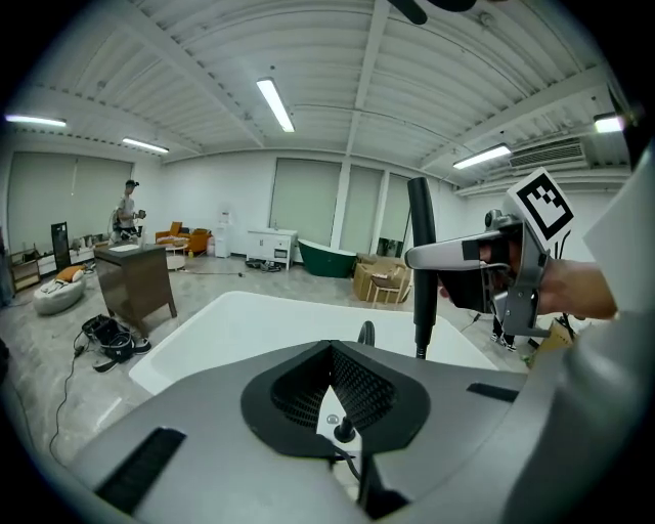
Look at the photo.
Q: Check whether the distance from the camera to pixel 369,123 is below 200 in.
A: yes
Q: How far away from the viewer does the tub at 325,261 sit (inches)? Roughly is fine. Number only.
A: 117
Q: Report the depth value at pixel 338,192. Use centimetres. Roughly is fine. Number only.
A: 322
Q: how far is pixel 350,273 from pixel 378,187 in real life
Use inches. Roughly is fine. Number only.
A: 82
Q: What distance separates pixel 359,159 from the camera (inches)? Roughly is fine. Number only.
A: 119
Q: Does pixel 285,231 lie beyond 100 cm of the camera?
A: yes
